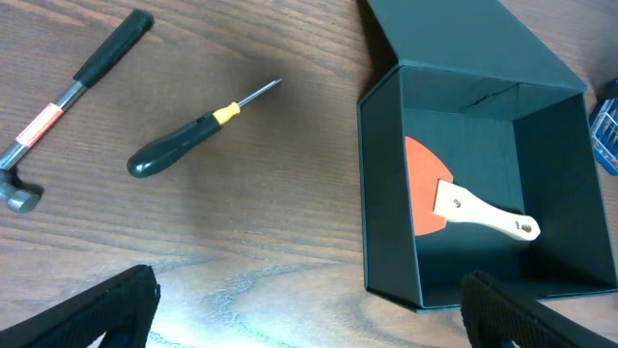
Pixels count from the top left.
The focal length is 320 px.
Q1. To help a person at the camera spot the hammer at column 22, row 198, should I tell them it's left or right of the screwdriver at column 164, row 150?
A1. left

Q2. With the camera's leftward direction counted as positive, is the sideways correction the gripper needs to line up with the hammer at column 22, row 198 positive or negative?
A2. positive

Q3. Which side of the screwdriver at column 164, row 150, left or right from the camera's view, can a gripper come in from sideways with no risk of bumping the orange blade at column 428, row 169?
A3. left

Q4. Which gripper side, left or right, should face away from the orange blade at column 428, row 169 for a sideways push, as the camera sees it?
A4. left

